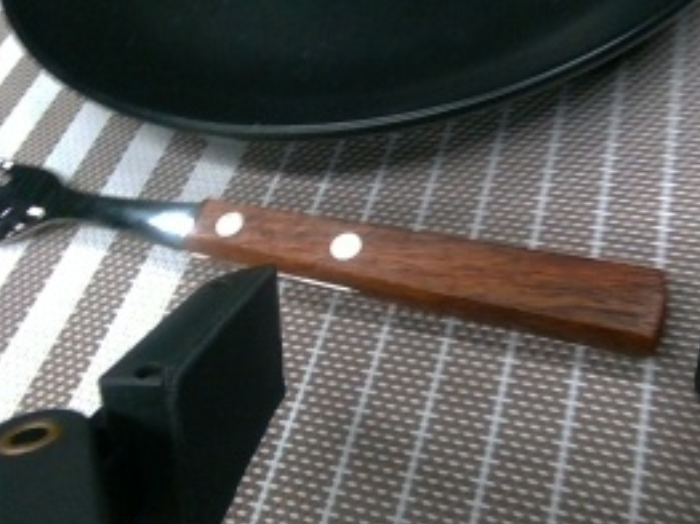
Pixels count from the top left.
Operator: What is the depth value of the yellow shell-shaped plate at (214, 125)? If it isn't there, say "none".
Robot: none
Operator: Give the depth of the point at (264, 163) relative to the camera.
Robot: Approximately 14.8 centimeters
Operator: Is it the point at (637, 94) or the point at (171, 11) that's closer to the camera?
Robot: The point at (637, 94)
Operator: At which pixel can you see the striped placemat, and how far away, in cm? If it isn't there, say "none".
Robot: (616, 424), 9.6 centimeters
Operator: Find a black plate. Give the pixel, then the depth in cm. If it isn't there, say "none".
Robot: (336, 25), 15.4 centimeters
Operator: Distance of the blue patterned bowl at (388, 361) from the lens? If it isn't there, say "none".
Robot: none
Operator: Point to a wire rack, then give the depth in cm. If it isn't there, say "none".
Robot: none
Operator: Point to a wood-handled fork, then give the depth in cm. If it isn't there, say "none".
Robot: (429, 259), 11.0 centimeters
